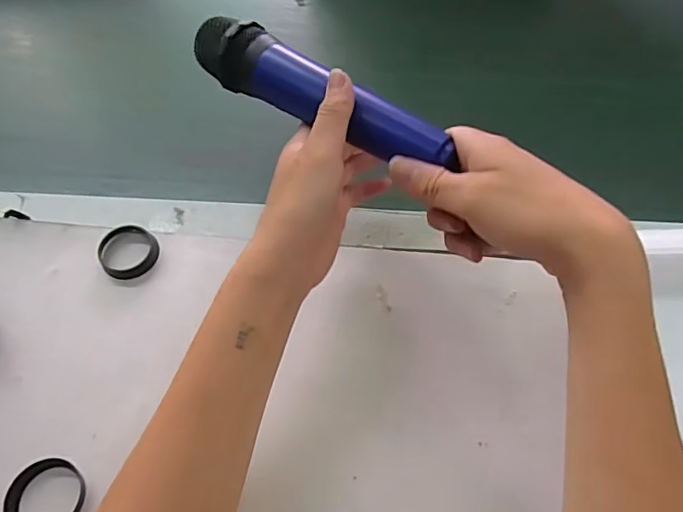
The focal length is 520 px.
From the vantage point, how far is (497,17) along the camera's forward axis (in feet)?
2.062

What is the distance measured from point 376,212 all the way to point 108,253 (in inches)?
8.38

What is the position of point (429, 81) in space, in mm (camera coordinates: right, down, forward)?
(106, -209, 624)

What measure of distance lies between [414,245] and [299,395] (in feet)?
0.498

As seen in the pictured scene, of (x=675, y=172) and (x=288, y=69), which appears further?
(x=675, y=172)

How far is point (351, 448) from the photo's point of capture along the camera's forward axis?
331 mm

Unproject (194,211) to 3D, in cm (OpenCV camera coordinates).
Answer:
(-12.2, -3.7, 43.9)

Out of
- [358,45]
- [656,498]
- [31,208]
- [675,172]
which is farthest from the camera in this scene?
[358,45]

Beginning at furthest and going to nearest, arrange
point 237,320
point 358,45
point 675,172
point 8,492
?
point 358,45
point 675,172
point 8,492
point 237,320

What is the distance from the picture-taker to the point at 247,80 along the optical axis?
1.187 feet

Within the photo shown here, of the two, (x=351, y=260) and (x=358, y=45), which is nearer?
(x=351, y=260)

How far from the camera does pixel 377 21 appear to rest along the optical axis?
62.5cm

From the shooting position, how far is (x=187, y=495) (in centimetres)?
26.0

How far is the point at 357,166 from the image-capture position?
15.46 inches

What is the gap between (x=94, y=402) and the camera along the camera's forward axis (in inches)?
13.98

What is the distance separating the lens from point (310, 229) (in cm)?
30.4

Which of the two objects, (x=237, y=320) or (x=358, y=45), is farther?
(x=358, y=45)

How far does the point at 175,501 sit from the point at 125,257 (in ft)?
0.685

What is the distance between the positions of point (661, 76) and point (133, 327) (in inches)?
23.15

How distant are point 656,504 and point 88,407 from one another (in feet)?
1.089

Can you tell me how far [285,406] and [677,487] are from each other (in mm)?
214

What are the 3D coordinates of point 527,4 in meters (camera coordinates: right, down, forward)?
(0.224, -0.303, 0.626)

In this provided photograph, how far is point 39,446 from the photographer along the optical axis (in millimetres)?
337
